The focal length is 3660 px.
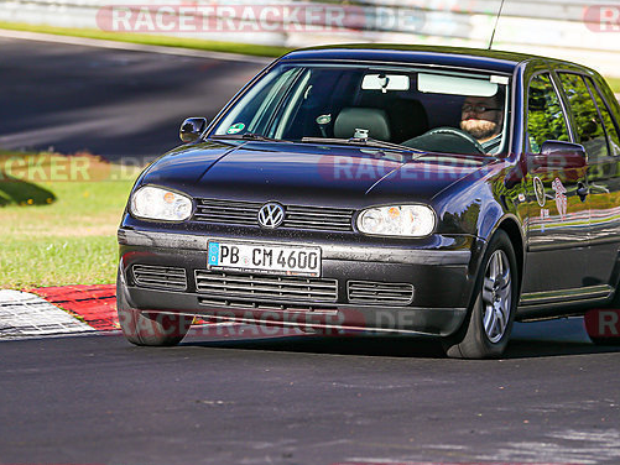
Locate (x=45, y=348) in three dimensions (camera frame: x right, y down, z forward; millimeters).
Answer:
(-1332, 582, 18394)

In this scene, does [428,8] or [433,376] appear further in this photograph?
[428,8]

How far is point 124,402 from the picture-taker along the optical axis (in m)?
15.0

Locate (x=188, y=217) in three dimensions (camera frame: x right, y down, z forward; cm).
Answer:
(-59, -7, 1765)

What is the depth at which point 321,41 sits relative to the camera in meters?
57.8

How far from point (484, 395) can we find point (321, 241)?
1.41 metres

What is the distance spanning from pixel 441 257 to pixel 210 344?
2.27 metres

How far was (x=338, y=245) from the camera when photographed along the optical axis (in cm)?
1713

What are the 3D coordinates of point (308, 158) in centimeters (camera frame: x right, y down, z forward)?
(-1, -37, 1830)

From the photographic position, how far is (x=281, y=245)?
17236mm

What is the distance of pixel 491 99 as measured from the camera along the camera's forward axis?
19.9m

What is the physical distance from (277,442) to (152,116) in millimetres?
31639

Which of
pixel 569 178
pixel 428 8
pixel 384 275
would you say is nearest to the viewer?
pixel 384 275

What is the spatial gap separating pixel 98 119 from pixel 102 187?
663 cm

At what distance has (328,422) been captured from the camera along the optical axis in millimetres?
14362

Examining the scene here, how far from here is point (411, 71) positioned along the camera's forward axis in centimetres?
2013

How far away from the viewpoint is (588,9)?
55073mm

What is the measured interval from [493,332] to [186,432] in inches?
192

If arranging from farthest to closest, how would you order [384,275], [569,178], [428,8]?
1. [428,8]
2. [569,178]
3. [384,275]

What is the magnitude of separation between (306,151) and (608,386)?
226cm

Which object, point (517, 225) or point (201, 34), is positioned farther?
point (201, 34)

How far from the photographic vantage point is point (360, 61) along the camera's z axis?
20249 millimetres

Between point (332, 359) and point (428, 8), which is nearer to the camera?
point (332, 359)
